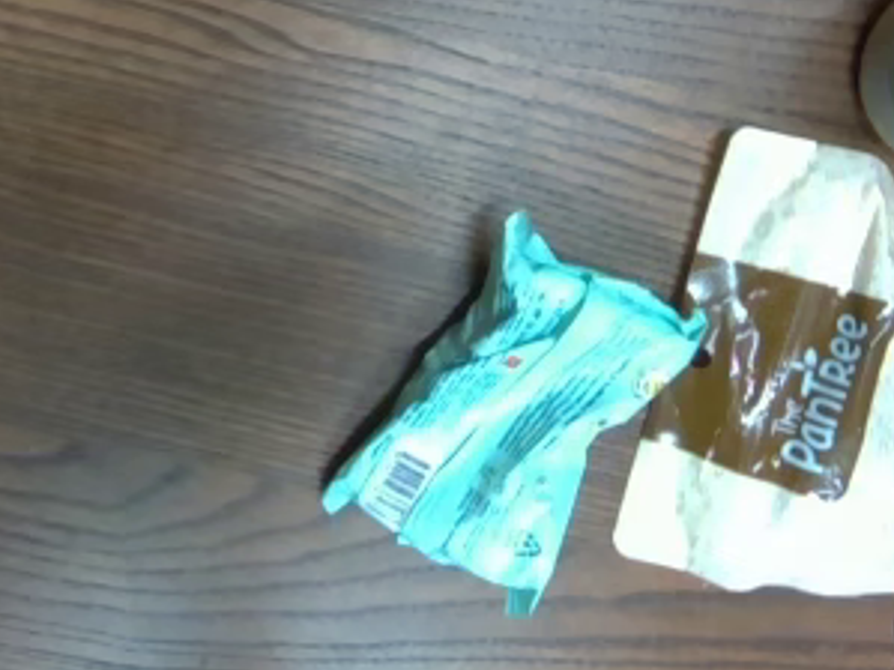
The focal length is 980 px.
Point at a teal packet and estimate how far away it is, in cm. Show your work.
Pixel: (572, 345)
Opposite edges: (426, 555), (601, 277)
Size in the image = √((601 − 426)² + (555 − 277)²) = 328 px
Actual size ≈ 11.2 cm
Distance = focal length × actual size / size in the image = 980 × 11.2 / 328 = 33.5 cm
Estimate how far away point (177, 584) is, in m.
0.349
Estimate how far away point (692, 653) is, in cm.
35.5
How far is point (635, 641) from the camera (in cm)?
35.4
